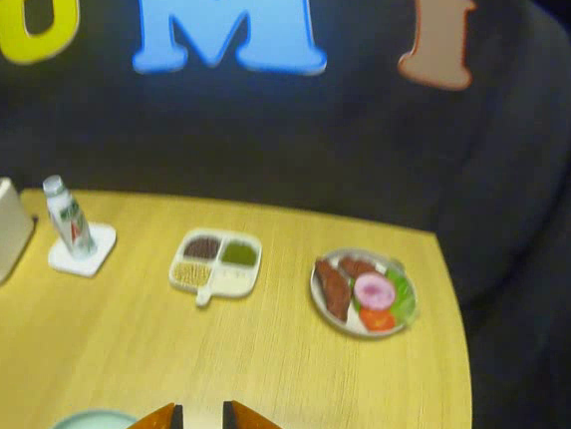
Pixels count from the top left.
[request] Checking: how far is the small bottle at (68, 215) from the wooden table at (159, 350), in m? Answer in a sentence.
[reply] As the crow flies, the small bottle at (68, 215) to the wooden table at (159, 350) is 0.324 meters.
[request] The spot at pixel (446, 244) is less than 0.3 meters from camera, true?
[reply] no
[request] Quick one: depth of the small bottle at (68, 215), in m? Answer in a sentence.
[reply] The small bottle at (68, 215) sits 0.495 meters from the camera.
[request] What's the depth of the divided dish at (216, 265) in this frame, in m? Answer in a sentence.
[reply] The distance between the lens and the divided dish at (216, 265) is 0.580 meters.
